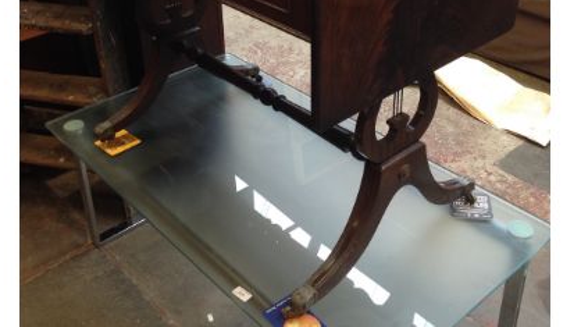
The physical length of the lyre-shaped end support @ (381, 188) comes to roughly 0.56 metres.
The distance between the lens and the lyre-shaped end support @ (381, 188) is 2.03 metres.
